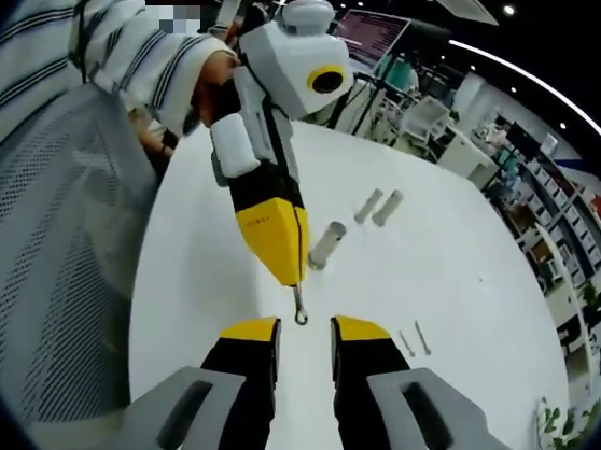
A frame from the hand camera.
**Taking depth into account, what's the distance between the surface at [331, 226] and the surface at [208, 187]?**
Approximately 18 centimeters.

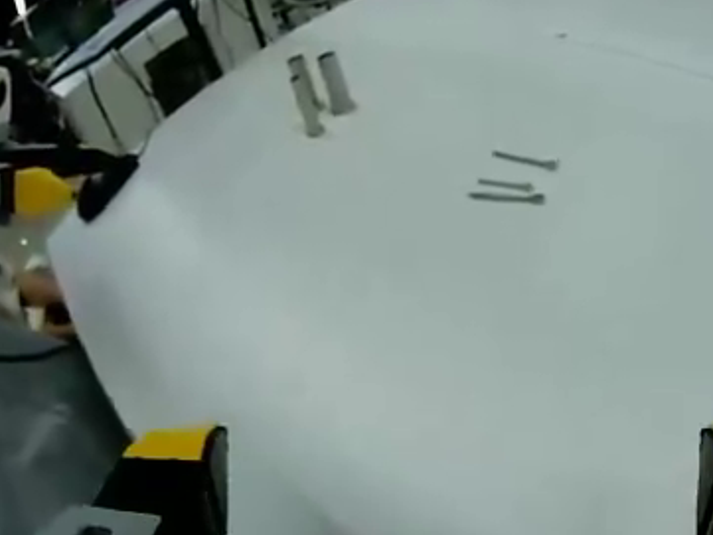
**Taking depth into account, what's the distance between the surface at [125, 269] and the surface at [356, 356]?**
Approximately 26 centimeters.

